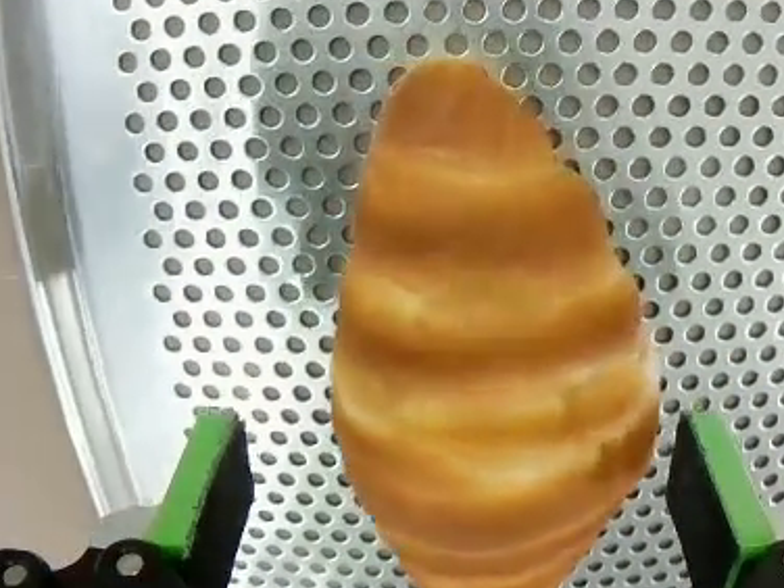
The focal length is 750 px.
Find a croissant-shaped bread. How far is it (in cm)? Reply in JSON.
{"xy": [493, 365], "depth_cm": 13.1}
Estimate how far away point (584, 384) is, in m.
0.134
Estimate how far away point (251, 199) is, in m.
0.165
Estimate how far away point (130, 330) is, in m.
0.176
